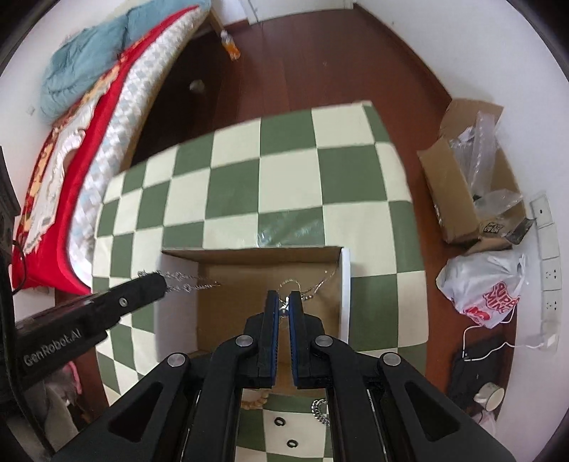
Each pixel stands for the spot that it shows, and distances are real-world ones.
point [205, 91] to point [405, 93] straight line = 43.2 inches
point [259, 234] observed depth = 10.1 inches
range to point [119, 108] = 18.3 inches
camera range to point [394, 111] = 28.7 inches
